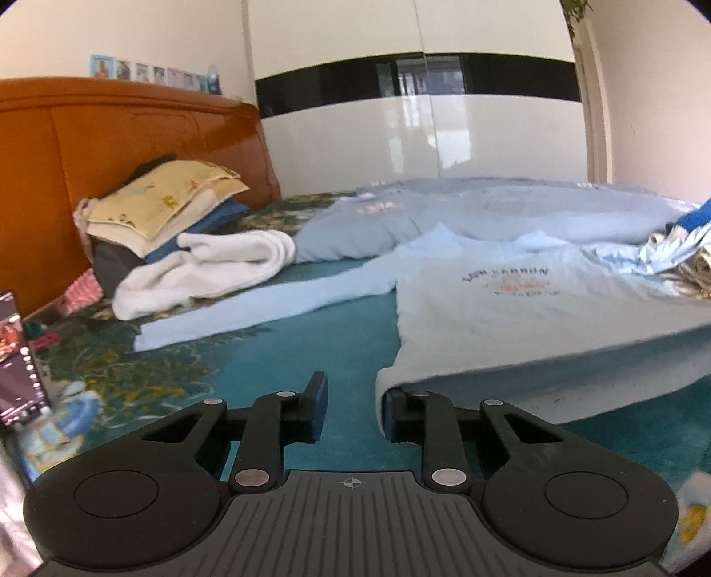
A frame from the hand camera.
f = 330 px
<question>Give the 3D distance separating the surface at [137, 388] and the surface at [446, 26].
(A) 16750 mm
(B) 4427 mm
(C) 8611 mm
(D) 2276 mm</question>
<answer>D</answer>
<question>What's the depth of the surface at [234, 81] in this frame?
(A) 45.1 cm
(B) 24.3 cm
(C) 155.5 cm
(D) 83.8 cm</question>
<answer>C</answer>
